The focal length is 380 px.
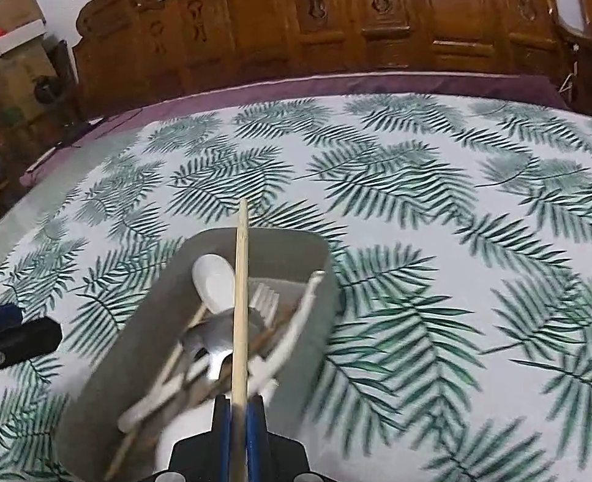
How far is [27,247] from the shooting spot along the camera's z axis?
1.681 feet

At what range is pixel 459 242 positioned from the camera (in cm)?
30.8

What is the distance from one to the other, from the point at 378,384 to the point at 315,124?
43.7 cm

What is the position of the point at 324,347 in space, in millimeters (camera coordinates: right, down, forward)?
(20, 71, 249)

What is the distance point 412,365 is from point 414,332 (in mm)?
26

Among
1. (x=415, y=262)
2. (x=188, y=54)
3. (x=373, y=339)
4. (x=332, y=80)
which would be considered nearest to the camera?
(x=373, y=339)

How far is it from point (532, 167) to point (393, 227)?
21.8 centimetres

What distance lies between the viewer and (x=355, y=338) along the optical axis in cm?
25.3

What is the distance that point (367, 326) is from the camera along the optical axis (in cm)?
25.8

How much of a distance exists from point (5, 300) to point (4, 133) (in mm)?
1598

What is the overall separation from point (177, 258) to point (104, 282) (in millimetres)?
147

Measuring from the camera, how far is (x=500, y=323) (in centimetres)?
23.7

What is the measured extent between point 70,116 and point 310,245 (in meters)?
1.941

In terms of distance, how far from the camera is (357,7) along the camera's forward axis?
1.093 metres

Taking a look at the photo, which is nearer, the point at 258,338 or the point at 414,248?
the point at 258,338

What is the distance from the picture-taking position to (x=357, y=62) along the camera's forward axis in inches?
46.43

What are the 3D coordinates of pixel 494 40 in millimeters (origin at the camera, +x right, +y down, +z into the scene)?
(645, -661, 958)

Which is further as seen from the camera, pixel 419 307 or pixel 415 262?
pixel 415 262

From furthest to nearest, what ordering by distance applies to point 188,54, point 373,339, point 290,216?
point 188,54, point 290,216, point 373,339

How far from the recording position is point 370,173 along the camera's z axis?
42.3 centimetres

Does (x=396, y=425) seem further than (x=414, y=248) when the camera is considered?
No

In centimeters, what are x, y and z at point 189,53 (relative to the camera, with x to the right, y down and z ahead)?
(-40.1, -80.1, 139.2)

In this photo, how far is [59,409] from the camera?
246mm
